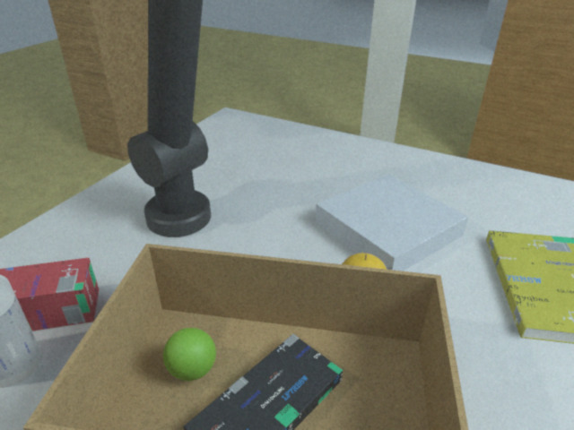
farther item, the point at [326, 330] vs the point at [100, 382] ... The point at [326, 330].
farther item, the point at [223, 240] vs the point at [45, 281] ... The point at [223, 240].
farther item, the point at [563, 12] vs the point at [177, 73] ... The point at [563, 12].
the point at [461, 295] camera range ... 27.4 inches.
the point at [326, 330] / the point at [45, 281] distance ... 15.4 inches.
